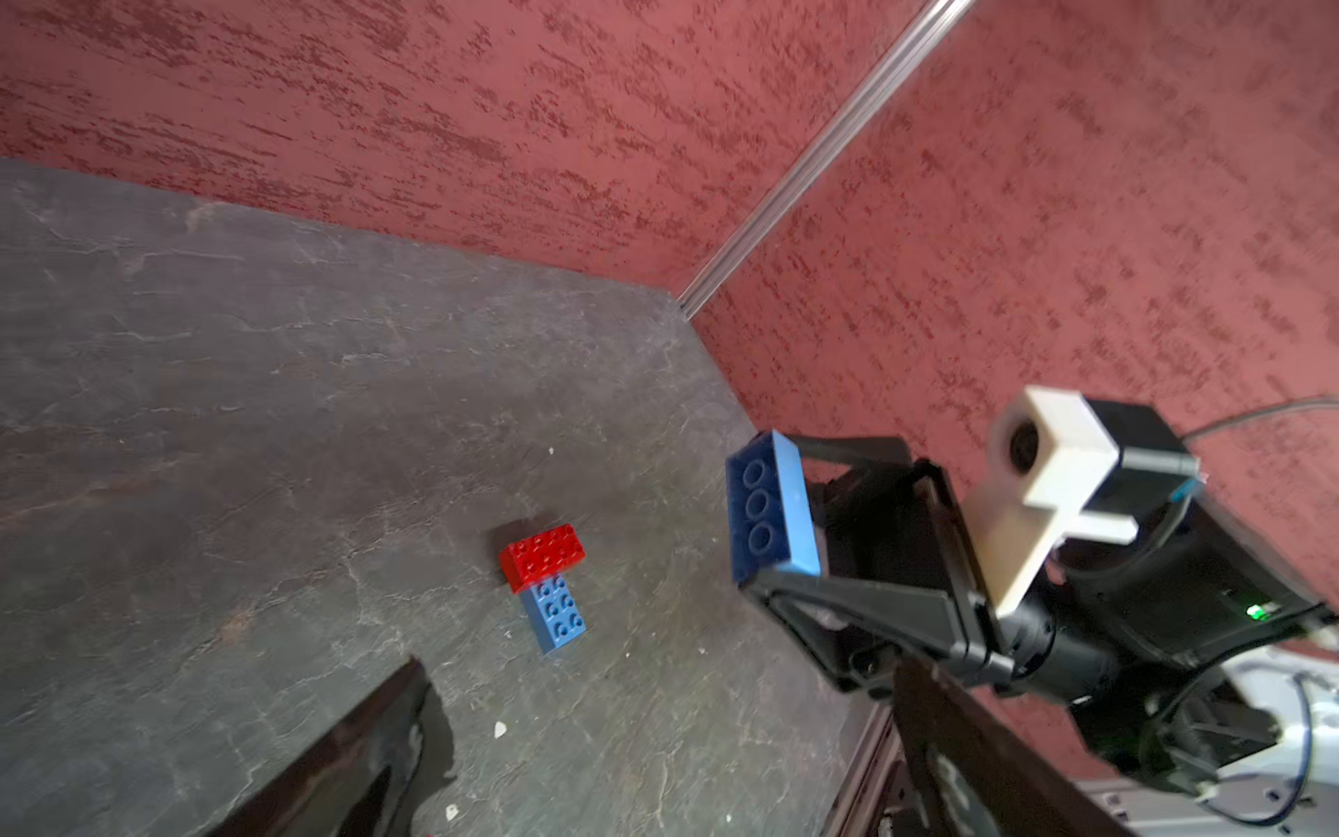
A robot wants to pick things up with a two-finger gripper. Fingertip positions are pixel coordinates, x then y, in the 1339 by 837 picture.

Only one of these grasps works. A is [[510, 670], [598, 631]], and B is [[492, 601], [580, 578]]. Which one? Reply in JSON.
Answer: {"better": "B", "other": "off_balance"}

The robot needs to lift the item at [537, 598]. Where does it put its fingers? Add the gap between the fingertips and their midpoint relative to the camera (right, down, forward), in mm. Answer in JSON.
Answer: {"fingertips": [[497, 602], [576, 570]], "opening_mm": 79, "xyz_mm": [-103, 132, 389]}

